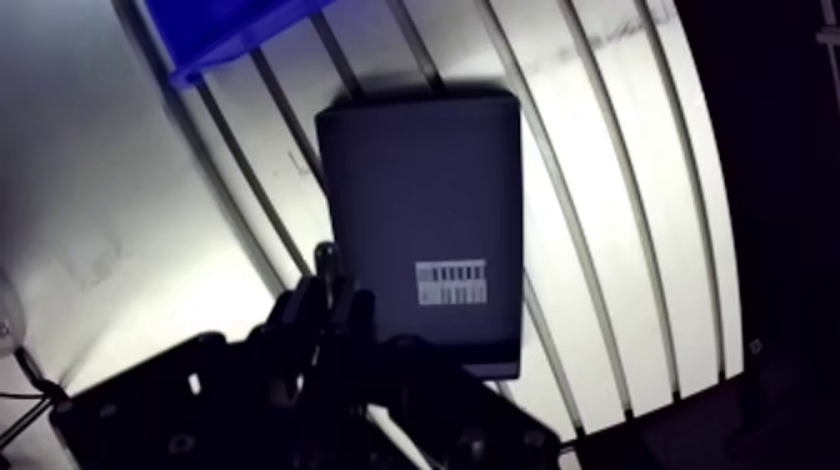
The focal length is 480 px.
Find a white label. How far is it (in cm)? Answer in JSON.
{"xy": [450, 281], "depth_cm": 35.0}
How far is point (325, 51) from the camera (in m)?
0.294
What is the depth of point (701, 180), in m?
0.305
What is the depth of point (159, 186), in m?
0.332
